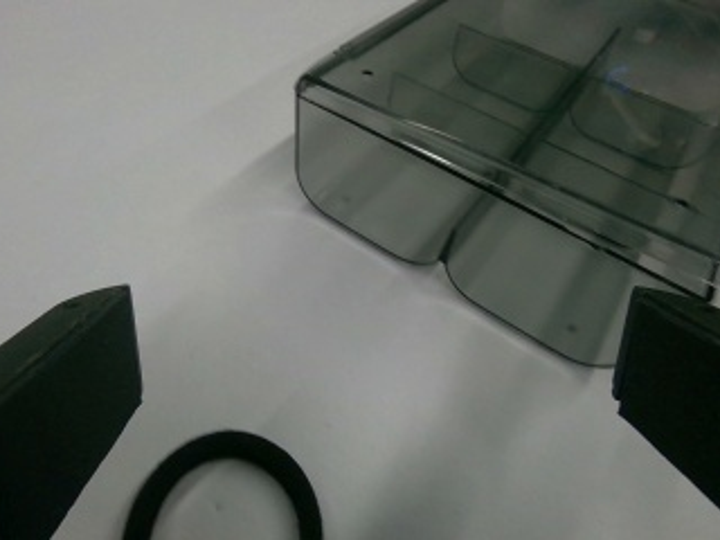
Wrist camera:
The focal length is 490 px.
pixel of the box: 554,147
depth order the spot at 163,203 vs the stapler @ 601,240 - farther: Not in this picture.
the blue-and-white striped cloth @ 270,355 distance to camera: No blue-and-white striped cloth visible.
